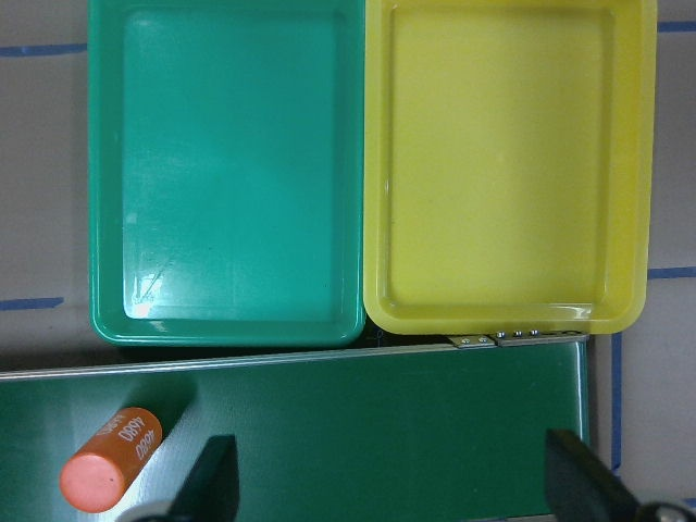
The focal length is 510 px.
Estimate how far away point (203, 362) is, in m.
0.43
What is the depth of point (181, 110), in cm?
47.5
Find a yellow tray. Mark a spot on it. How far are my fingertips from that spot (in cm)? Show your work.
Where the fingertips would meet: pixel (387, 443), depth ≈ 16.0 cm
Yellow tray: pixel (508, 108), depth ≈ 48.5 cm
Forward = object depth − fingertip depth = 48.5 − 16.0 = 32.5 cm
Right of the fingertips ≈ 14.0 cm
Down from the fingertips ≈ -20.4 cm
Total distance = √(forward² + right² + down²) = √(32.5² + 14.0² + (-20.4)²) = 40.8 cm
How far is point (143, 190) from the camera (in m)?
0.48
